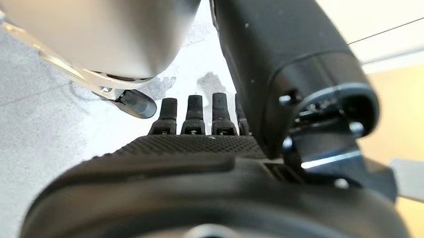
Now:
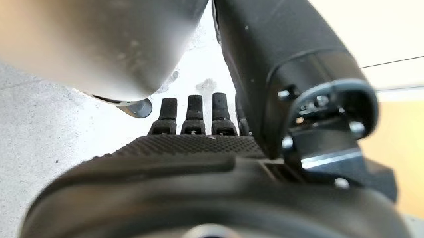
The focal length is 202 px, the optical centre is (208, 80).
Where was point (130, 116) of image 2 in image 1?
[136, 118]
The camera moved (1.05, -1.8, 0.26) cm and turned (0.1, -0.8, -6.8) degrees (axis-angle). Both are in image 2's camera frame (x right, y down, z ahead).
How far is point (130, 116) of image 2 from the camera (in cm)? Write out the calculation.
Same point in image 1: (136, 118)
Lens distortion: small
Corrected for the turn = (136, 118) rotated by (-0.1, 0.8, 6.8) degrees = (135, 110)
Disparity in y = 110 - 116 = -6 px, too small to triangulate
Depth ≈ 54.3 cm
